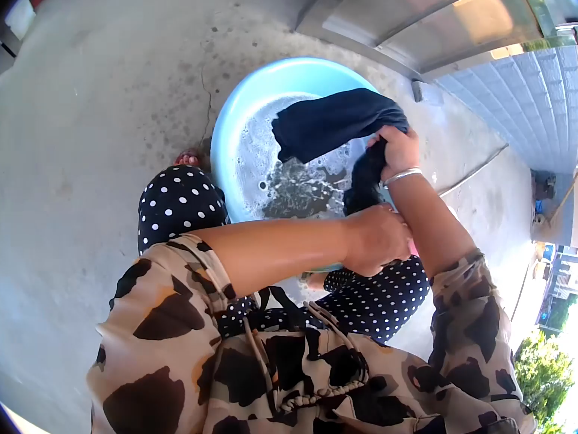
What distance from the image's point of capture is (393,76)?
2.774ft

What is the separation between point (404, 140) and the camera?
267 millimetres

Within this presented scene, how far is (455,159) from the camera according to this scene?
1.043 meters

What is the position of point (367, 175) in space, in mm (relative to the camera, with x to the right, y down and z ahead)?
(116, -61, 327)

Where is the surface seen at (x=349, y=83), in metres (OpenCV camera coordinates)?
(0.167, -0.374, 0.553)

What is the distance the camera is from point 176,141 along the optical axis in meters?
0.578

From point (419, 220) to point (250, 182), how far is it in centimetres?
45.6

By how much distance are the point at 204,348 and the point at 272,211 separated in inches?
20.36

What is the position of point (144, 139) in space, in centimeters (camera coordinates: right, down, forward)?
(-41.1, -21.5, 53.4)

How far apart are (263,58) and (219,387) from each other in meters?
0.837

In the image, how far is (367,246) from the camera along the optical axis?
0.256m

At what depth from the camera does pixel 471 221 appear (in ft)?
3.824

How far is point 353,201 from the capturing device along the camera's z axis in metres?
0.344

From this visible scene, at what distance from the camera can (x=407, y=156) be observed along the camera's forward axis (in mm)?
268

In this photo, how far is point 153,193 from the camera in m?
0.216
